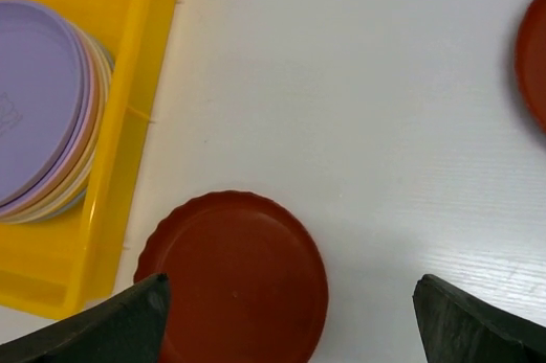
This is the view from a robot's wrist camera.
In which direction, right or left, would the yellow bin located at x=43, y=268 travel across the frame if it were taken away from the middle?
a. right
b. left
b
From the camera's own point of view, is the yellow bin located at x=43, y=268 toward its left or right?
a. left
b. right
a
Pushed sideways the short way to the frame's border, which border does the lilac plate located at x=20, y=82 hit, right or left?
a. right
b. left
b
